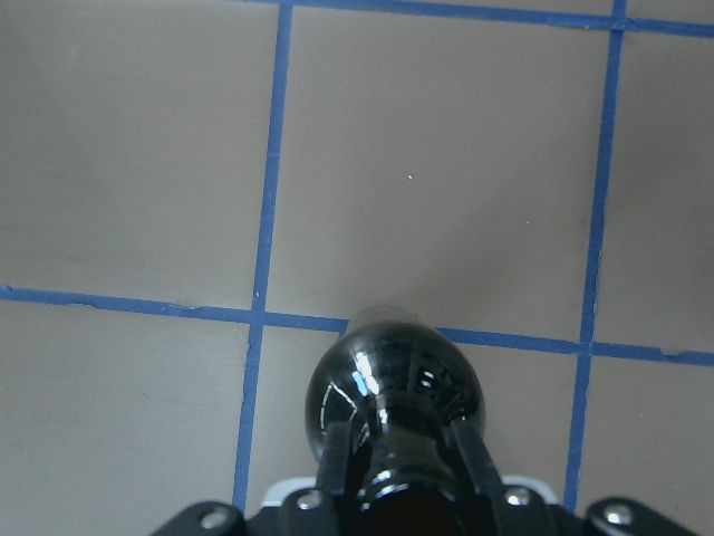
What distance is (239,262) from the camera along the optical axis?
0.385 metres

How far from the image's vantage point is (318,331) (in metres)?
0.383

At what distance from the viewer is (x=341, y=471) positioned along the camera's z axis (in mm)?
129

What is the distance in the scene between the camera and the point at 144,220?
0.388m

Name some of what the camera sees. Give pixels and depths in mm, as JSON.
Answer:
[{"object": "bottle", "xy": [396, 390], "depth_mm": 186}]

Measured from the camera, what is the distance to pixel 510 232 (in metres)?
0.379

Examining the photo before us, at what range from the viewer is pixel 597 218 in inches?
14.86

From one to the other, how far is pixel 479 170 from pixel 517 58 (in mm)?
87

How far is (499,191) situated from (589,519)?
0.982 ft

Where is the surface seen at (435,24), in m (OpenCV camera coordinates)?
(0.055, -0.180, 0.383)

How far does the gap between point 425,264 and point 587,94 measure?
17.2 cm

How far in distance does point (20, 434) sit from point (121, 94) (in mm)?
269

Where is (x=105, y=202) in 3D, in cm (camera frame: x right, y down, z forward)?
(-19.3, -4.9, 38.9)

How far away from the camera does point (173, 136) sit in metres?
0.388

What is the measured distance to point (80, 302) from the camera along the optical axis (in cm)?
38.9
